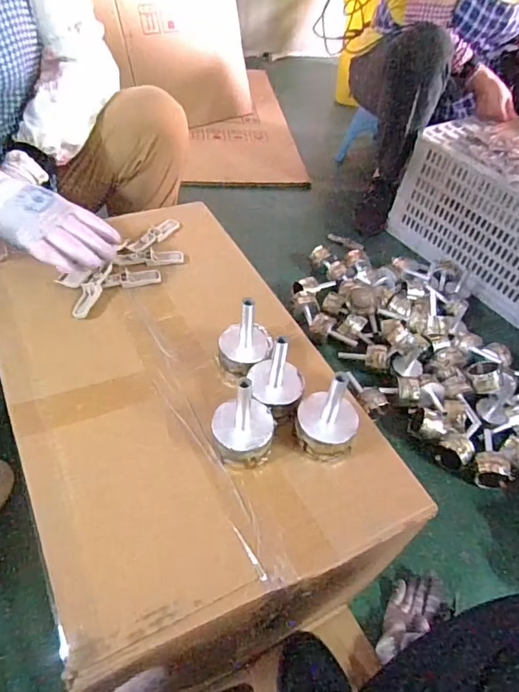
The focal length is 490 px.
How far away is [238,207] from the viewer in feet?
4.970

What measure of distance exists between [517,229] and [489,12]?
58.8cm

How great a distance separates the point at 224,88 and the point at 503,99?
0.988 meters

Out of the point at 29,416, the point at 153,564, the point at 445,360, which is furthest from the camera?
the point at 445,360

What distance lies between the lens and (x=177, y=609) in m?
0.402

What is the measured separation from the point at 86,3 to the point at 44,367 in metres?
0.597

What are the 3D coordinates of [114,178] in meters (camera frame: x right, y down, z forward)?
(-0.251, -0.289, 0.836)

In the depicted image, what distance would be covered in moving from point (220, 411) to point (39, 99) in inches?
23.42

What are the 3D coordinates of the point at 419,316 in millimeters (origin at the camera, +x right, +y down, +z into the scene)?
(372, -68, 1142)

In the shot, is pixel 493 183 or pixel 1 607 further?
pixel 493 183

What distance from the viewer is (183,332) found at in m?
0.623

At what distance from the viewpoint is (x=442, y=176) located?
131.3cm

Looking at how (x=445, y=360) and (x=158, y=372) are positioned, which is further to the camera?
(x=445, y=360)

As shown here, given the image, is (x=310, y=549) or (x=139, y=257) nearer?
(x=310, y=549)

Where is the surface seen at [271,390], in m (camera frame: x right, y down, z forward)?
(0.012, 0.049, 0.529)

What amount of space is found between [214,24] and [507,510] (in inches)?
70.99

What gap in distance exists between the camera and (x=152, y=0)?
63.07 inches

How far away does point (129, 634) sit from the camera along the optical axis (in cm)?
38.5

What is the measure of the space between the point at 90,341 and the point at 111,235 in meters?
0.143

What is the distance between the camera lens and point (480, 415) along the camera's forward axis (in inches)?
39.41

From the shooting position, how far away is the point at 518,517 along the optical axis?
85.9 centimetres

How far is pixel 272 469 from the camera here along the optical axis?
0.501 m

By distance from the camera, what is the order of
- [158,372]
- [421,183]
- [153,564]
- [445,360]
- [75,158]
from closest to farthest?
1. [153,564]
2. [158,372]
3. [75,158]
4. [445,360]
5. [421,183]
